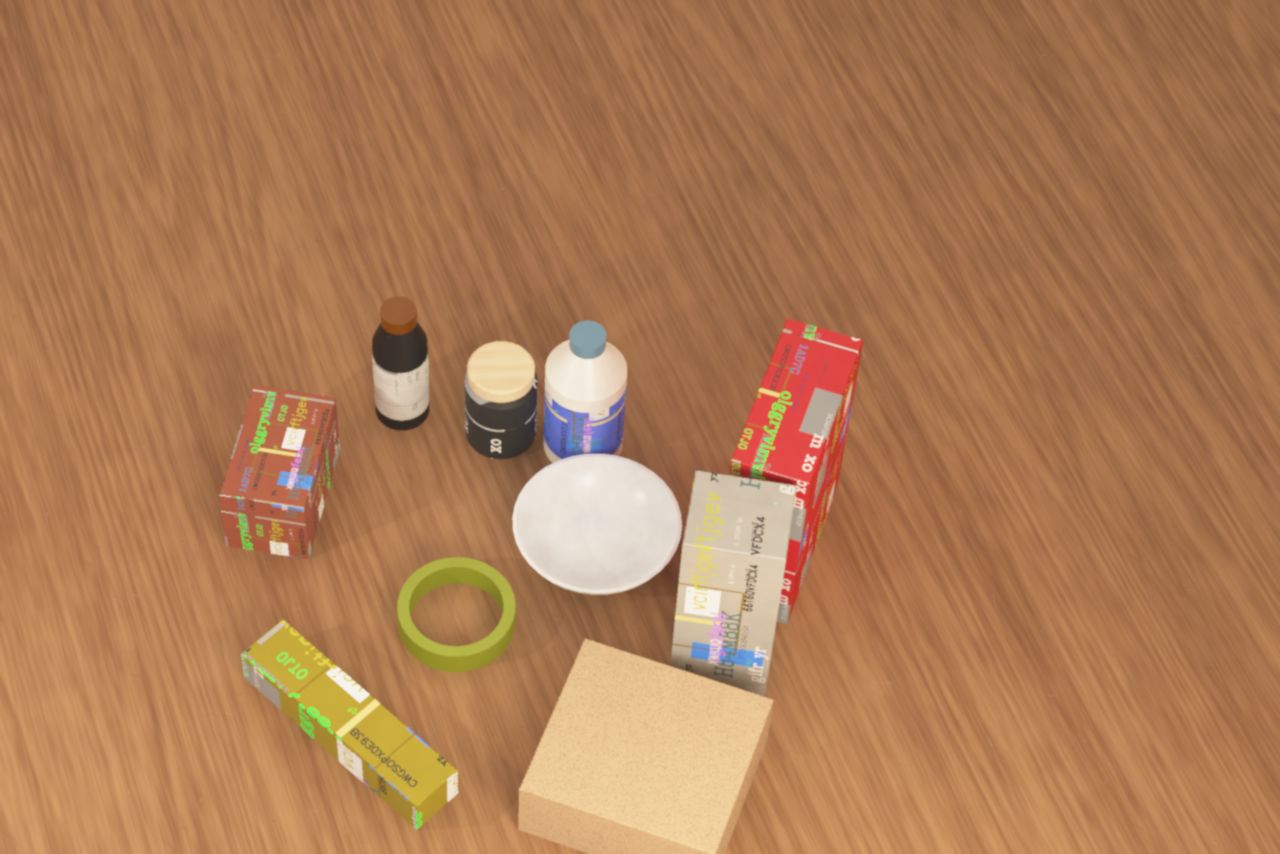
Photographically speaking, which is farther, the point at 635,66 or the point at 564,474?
the point at 635,66

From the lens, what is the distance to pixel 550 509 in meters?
2.26

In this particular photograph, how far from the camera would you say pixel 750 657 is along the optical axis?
2128 millimetres

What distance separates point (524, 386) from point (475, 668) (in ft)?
0.78

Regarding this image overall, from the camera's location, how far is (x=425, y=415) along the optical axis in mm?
2321

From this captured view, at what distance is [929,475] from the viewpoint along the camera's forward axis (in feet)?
7.59

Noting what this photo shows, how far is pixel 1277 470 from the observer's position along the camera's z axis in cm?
233.4

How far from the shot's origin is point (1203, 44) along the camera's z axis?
2.64 m

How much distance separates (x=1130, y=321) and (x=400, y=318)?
66.7cm

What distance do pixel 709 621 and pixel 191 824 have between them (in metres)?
0.43

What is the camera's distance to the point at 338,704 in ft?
6.93

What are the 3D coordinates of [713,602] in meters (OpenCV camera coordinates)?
(0.056, 0.134, 2.074)

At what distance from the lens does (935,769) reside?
214.4 cm

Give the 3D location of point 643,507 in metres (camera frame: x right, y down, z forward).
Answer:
(0.003, 0.067, 2.266)

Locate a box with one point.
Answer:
(801,435)

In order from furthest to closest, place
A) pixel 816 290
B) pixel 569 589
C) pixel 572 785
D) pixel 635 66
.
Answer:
pixel 635 66 → pixel 816 290 → pixel 569 589 → pixel 572 785

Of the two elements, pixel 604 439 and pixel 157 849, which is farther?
pixel 604 439

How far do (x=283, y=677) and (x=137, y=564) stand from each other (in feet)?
0.61
